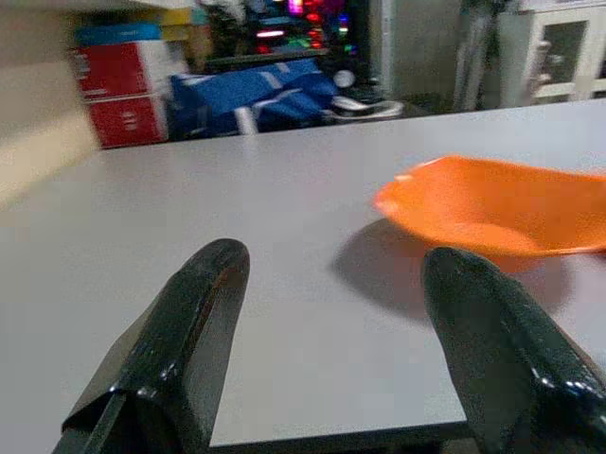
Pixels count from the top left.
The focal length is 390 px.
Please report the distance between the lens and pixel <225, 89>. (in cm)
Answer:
80.4
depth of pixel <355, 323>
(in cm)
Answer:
28.1
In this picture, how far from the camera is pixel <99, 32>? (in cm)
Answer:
80.6
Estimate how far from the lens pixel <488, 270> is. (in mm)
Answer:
78
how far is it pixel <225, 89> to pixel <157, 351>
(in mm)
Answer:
818
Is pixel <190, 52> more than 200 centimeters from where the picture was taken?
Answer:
no
